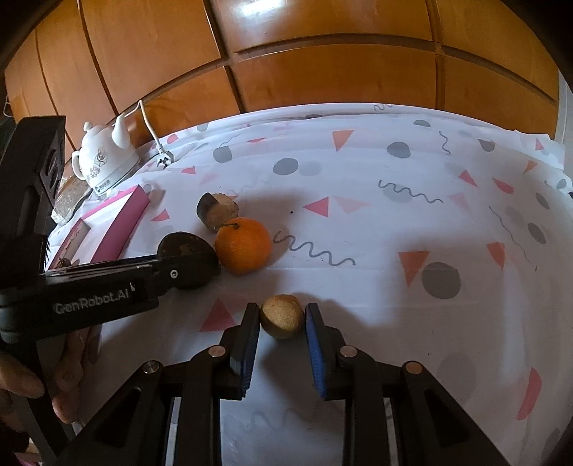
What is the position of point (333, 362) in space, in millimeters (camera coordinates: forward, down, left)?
(71, 41, -19)

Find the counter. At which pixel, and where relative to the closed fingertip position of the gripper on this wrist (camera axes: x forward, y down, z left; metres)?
(394, 222), offset (0.034, -0.059, -0.091)

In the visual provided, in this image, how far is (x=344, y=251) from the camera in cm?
15.5

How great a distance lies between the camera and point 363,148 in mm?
232

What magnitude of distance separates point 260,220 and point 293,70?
0.32 metres

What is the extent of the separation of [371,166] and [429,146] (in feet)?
0.29

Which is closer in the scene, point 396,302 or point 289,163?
point 396,302

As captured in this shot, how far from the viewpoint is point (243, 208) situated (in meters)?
0.22

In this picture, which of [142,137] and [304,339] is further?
[142,137]

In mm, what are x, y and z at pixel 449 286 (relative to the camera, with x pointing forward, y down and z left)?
(114, 25, -112)

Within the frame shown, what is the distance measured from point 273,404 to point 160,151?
426 millimetres

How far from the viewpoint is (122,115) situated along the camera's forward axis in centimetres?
32.4

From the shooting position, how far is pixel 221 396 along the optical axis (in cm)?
6.3

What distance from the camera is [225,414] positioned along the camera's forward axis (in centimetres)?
9.4

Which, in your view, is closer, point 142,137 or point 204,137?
point 204,137

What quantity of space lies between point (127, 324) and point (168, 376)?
119mm

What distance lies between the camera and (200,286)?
154mm

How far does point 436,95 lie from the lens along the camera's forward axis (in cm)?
24.7
